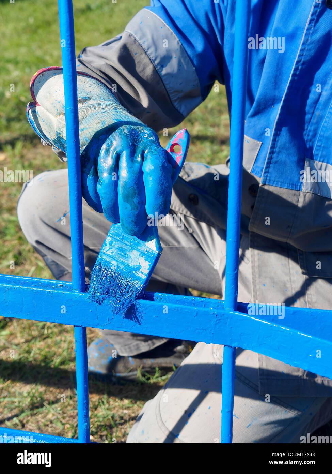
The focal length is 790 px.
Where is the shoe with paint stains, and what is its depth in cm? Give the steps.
Location: (131, 365)
Endpoints: (88, 362), (189, 353)
Apparent size = √((189 − 88)² + (362 − 353)²) = 101 px
True size ≈ 16.6 cm
Depth = focal length × true size ÷ apparent size = 790 × 16.6 ÷ 101 = 129.8 cm
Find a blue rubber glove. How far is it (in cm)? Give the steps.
Location: (106, 150)
Endpoints: (41, 70), (160, 214)
Apparent size = √((160 − 41)² + (214 − 70)²) = 187 px
True size ≈ 19.1 cm
Depth = focal length × true size ÷ apparent size = 790 × 19.1 ÷ 187 = 80.7 cm
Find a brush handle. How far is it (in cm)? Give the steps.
Location: (178, 151)
Endpoints: (172, 185), (182, 128)
Apparent size = √((182 − 172)² + (185 − 128)²) = 58 px
True size ≈ 5.9 cm
Depth = focal length × true size ÷ apparent size = 790 × 5.9 ÷ 58 = 80.4 cm
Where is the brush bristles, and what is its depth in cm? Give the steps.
Location: (112, 288)
Endpoints: (91, 272), (134, 304)
Apparent size = √((134 − 91)² + (304 − 272)²) = 54 px
True size ≈ 5.6 cm
Depth = focal length × true size ÷ apparent size = 790 × 5.6 ÷ 54 = 81.9 cm
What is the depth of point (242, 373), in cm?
103.3
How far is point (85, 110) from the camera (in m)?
0.834
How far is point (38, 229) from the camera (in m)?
1.169
